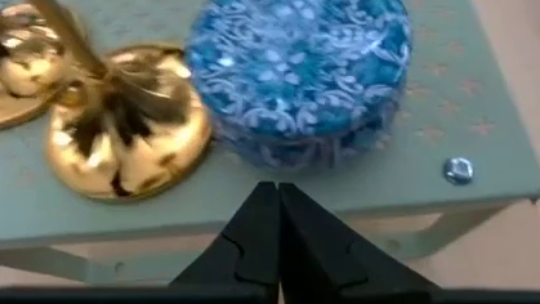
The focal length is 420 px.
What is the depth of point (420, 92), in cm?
14.0
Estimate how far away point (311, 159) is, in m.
0.111
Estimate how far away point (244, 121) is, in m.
0.102
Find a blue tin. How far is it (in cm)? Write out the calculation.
Pixel: (298, 48)
Edges: (188, 65), (407, 65)
Apparent size = 407 − 188 = 219 px
Real size ≈ 5.6 cm
Depth = focal length × real size ÷ apparent size = 420 × 5.6 ÷ 219 = 10.7 cm
